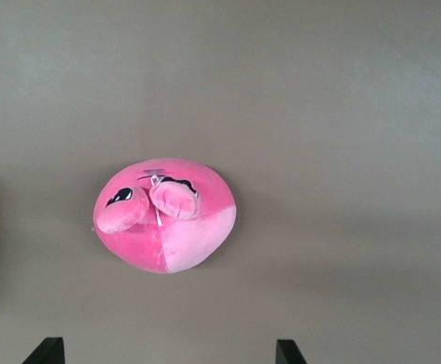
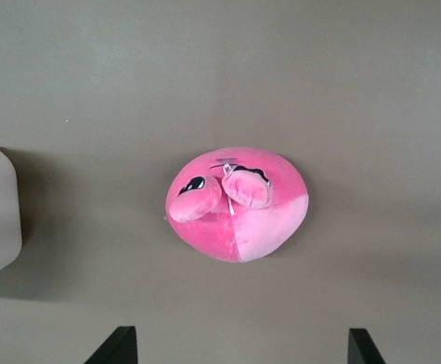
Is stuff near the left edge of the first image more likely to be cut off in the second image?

no

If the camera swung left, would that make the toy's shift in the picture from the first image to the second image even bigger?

yes

